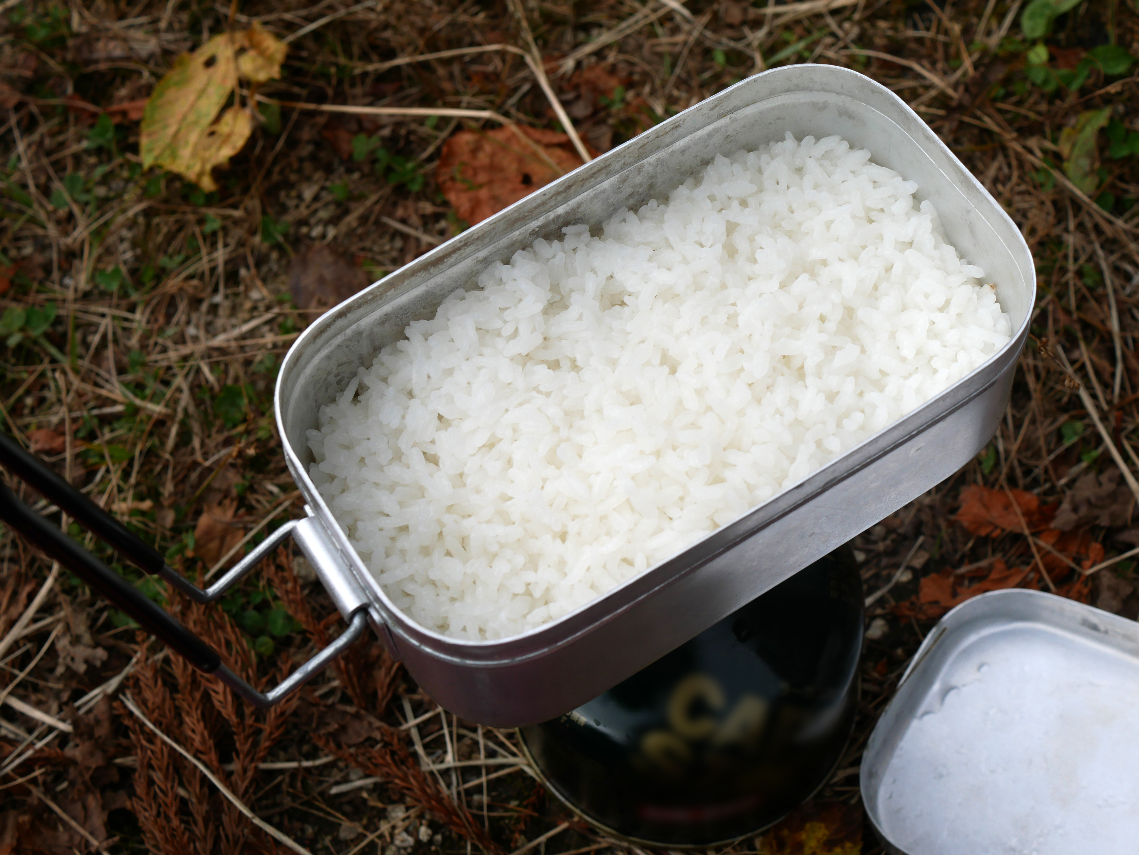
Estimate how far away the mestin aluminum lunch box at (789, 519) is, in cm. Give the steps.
Endpoints: (350, 573), (986, 191)
Physical span ~ 16.7 cm
Span in pixels = sqrt((986 - 350)**2 + (573 - 191)**2) = 742 px
Focal length ~ 1610 px
Depth = focal length * physical span / span in pixels = 1610 * 16.7 / 742 = 36.2 cm
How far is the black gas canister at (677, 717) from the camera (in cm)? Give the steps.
Endpoints: (541, 777), (862, 594)
Physical span ~ 9.5 cm
Span in pixels = sqrt((862 - 541)**2 + (777 - 594)**2) = 369 px
Depth = focal length * physical span / span in pixels = 1610 * 9.5 / 369 = 41.4 cm
